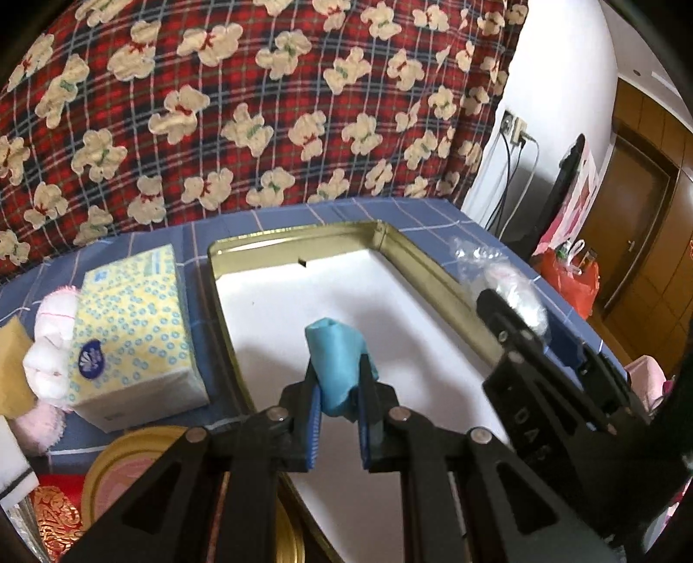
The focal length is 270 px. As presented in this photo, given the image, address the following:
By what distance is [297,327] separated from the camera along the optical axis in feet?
0.70

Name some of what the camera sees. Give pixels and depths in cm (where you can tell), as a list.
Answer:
- red pouch (56, 520)
- yellow tissue pack (130, 329): 12.4 cm
- round gold lid (130, 481)
- tan sponge (13, 360)
- red bear-print blanket (217, 108): 23.5 cm
- gold-rimmed rectangular tin (299, 241): 25.8 cm

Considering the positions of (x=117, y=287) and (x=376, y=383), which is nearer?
(x=376, y=383)

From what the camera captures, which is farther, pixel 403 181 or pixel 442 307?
pixel 403 181

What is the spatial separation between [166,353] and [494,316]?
17.7cm

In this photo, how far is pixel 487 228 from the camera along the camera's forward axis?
0.75m

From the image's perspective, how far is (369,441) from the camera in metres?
0.07

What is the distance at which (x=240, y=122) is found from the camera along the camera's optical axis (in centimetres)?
26.9

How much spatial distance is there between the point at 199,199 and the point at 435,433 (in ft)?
1.24

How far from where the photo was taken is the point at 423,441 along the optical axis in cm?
6.4

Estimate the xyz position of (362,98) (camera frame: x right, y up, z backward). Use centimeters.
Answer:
(3.6, 30.3, -32.3)

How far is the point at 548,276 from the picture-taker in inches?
28.75

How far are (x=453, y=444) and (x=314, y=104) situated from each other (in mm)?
401

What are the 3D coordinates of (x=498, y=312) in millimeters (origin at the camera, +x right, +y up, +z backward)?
(85, -9, -122)

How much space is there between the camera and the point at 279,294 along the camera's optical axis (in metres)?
0.24

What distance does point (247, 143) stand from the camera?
0.30 meters

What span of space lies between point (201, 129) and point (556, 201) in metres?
0.91
